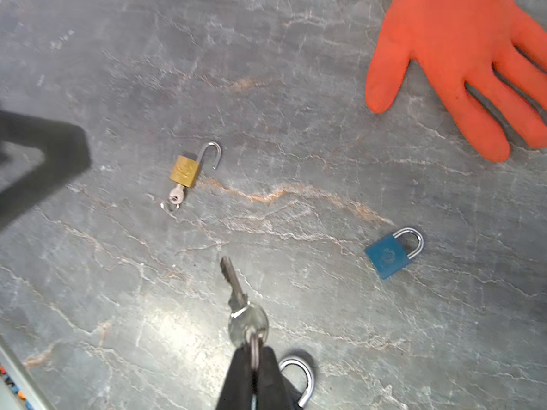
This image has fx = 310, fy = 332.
What's your best estimate of how long the blue padlock at (386, 253) is, in centimetres? Number only.

4.5

Distance from the orange glove at (454, 23) to the silver key at (248, 322), in centimetres? Number only.

27.8

